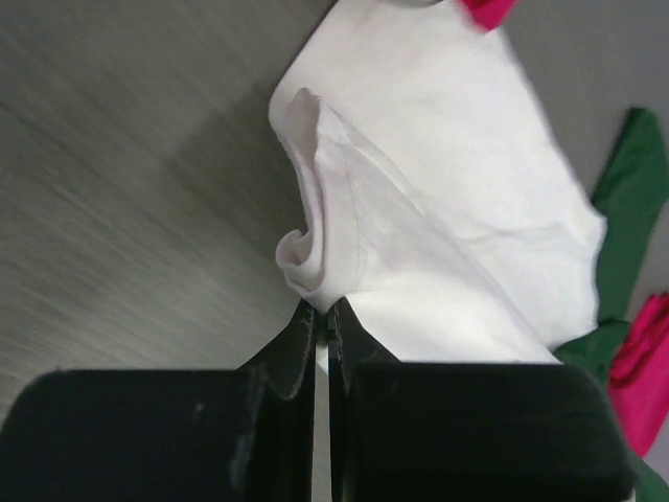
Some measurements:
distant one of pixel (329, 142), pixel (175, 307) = pixel (175, 307)
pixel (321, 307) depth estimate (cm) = 12.7
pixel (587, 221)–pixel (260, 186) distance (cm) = 39.0
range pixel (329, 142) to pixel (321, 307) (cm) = 7.7
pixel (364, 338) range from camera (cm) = 9.9
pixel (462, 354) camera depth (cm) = 24.3
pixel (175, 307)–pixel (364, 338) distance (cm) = 16.5
